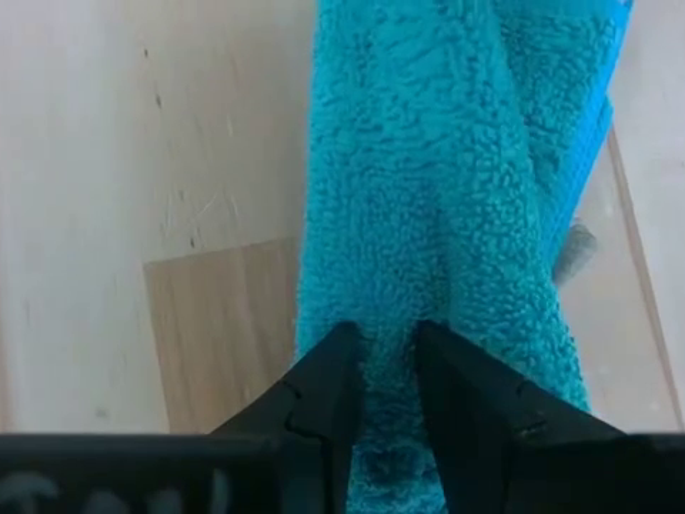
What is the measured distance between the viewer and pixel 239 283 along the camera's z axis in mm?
106

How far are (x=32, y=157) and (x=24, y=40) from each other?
27 millimetres

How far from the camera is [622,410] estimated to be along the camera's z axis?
114mm

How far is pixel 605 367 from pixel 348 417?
0.231 feet

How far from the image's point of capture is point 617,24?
11.1 centimetres

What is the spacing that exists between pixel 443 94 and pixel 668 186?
68 mm

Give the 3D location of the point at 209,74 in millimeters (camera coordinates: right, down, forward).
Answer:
(-31, -43, 109)

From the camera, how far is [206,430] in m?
0.103

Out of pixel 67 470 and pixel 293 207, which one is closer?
pixel 67 470

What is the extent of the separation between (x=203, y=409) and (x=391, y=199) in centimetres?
6.3

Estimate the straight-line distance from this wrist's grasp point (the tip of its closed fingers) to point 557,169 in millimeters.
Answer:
57

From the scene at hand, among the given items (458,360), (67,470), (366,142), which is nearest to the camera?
(67,470)

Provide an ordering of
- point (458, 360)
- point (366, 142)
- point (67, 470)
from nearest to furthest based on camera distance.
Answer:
point (67, 470) < point (458, 360) < point (366, 142)

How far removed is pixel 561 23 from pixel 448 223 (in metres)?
0.056

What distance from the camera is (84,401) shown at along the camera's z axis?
3.92 inches

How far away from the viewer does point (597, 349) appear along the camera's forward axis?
115 millimetres

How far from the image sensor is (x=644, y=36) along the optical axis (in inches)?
4.89

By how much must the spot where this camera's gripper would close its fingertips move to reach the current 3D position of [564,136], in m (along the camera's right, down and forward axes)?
(0.042, -0.048, 0.000)

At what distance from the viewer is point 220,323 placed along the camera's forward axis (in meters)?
0.105

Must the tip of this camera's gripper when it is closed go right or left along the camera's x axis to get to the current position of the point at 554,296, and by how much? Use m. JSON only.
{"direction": "right", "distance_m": 0.037}

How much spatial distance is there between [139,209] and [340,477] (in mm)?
71

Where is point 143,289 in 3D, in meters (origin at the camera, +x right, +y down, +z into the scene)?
(-0.044, 0.007, 0.103)

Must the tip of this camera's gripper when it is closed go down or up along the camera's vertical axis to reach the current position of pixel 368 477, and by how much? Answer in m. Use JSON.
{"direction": "down", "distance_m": 0.028}

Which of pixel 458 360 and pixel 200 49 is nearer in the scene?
pixel 458 360

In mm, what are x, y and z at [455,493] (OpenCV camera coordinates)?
(21, 44, 85)

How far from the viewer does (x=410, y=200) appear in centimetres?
10.4

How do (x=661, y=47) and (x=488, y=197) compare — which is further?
(x=661, y=47)
